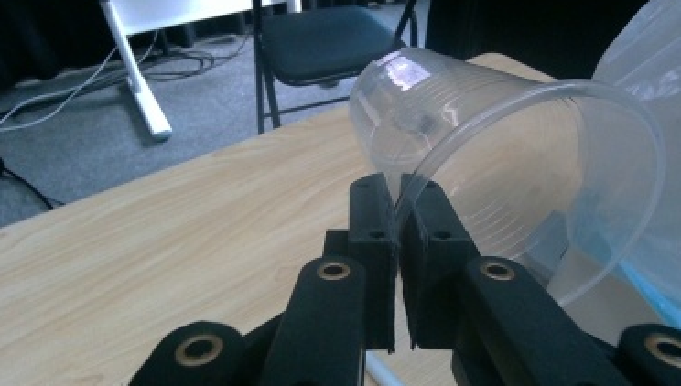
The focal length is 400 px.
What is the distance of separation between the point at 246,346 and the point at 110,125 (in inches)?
68.93

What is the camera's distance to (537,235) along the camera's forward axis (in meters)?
0.17

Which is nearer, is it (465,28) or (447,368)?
(447,368)

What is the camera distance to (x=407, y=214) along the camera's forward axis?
95 mm

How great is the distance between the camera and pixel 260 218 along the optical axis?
0.38 metres

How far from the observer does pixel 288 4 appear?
5.856 feet

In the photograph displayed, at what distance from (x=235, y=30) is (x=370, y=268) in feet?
7.33

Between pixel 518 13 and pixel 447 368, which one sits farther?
pixel 518 13

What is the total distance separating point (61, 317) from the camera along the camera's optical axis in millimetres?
308

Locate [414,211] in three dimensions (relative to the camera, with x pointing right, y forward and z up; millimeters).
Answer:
(17, 92, -4)

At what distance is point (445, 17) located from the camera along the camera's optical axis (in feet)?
4.63

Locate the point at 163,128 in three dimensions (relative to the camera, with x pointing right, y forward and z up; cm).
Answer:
(-64.4, 146.9, 23.4)

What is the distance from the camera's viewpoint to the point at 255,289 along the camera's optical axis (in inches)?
12.77

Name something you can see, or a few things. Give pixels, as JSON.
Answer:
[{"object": "clear plastic cup", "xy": [517, 176]}]

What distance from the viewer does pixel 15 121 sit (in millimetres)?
1575

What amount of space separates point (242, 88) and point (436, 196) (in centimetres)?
174.6

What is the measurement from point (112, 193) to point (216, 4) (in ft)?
4.88

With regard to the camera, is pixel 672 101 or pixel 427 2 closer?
pixel 672 101
